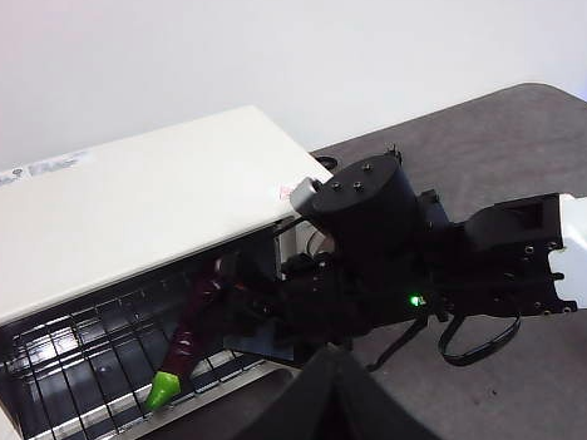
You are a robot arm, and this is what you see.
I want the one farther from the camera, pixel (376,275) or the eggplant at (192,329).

The eggplant at (192,329).

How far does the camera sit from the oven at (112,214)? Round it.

0.51 metres.

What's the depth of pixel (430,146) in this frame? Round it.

0.98 metres.

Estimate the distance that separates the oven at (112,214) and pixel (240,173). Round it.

0.12 metres.

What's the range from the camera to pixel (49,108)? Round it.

0.75 metres.

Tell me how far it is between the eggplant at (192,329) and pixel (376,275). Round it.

0.22 metres.

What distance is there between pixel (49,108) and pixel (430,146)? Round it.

0.59 metres.

